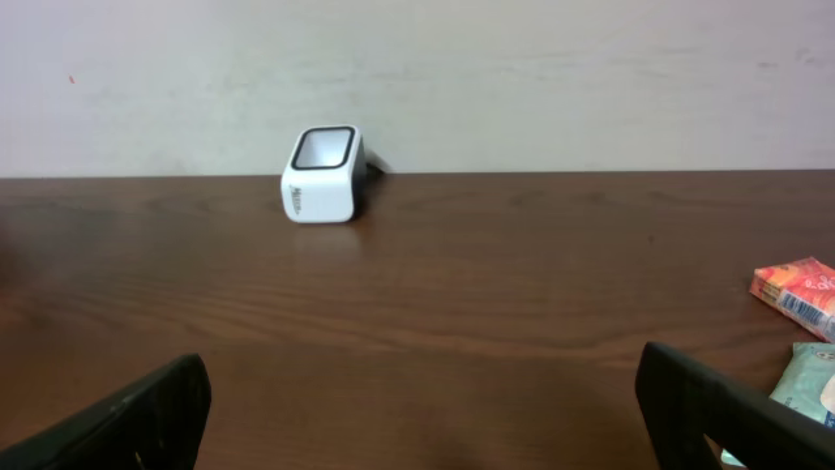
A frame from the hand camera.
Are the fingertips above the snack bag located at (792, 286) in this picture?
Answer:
no
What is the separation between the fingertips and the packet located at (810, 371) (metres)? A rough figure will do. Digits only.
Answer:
0.31
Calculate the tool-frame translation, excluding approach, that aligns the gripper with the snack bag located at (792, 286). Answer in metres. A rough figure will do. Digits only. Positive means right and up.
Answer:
[0.29, -0.10]
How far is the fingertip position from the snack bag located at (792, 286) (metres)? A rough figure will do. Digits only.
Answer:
0.38
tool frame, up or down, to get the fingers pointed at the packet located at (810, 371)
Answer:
down
